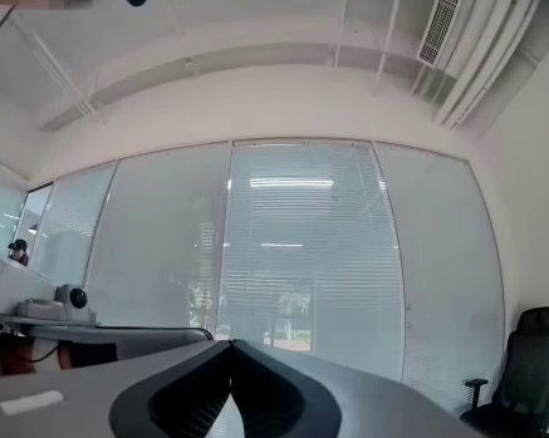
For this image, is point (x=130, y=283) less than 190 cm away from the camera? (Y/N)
Y
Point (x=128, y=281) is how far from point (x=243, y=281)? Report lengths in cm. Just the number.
71.6
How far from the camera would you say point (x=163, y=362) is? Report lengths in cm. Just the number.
6.0
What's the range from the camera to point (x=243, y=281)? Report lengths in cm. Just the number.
96.1
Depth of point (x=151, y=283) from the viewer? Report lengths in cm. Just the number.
90.0
